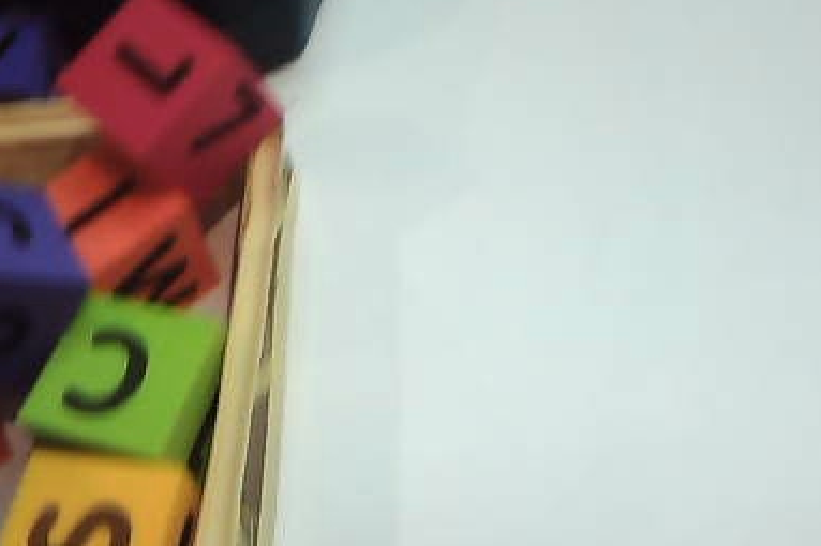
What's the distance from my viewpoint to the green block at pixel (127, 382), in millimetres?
The depth is 304mm.
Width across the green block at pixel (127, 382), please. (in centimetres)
Just about 5cm.
